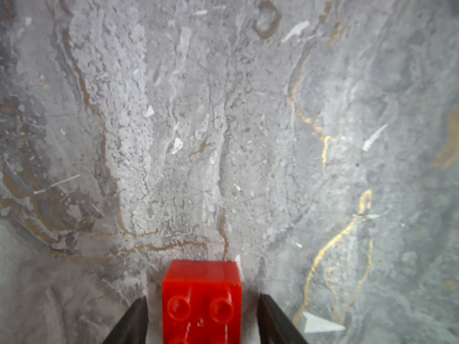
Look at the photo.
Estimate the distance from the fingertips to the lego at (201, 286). about 22 millimeters
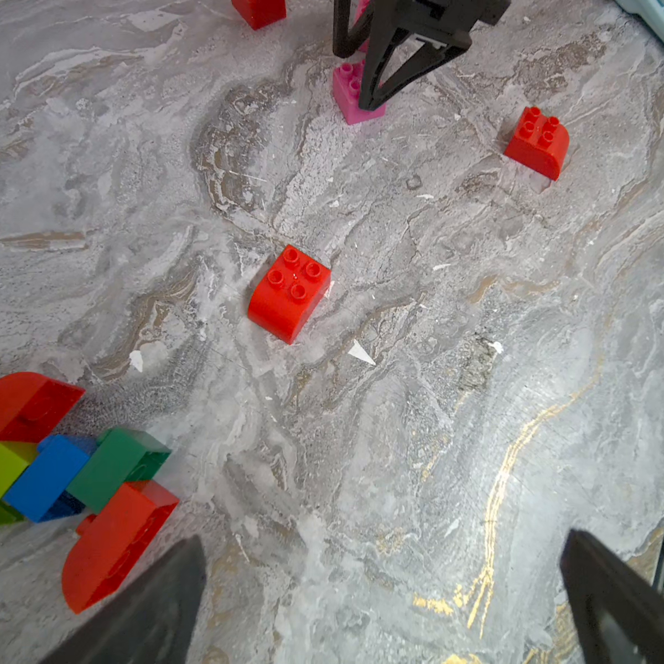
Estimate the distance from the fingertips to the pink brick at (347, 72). about 289 millimeters
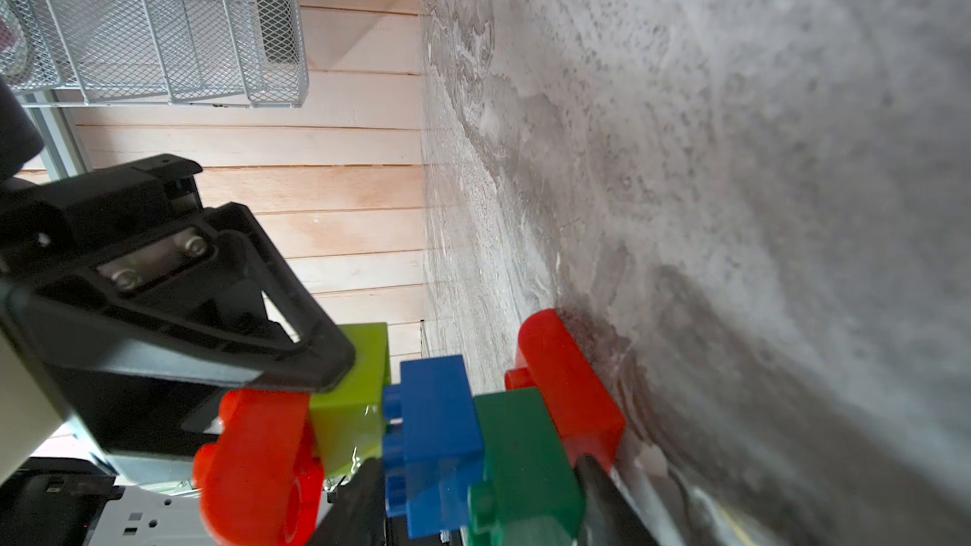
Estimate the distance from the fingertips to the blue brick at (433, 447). about 18 millimeters
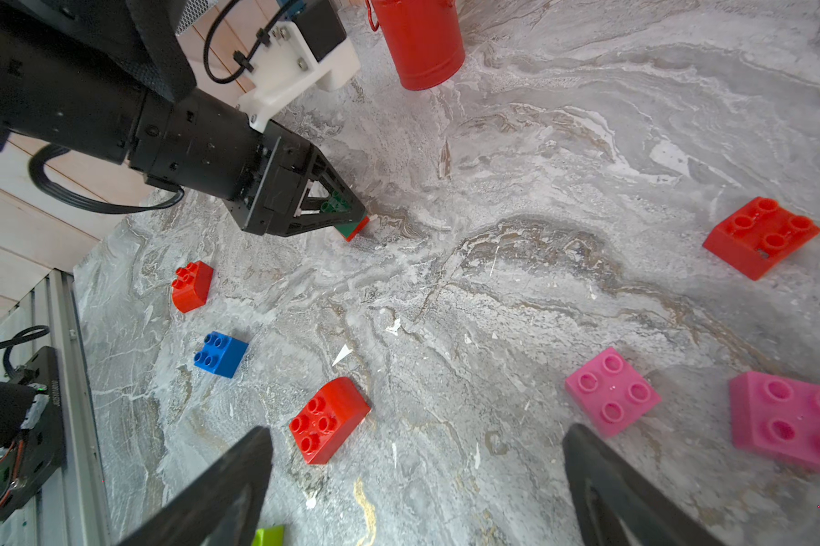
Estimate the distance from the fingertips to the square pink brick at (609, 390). about 123 millimeters
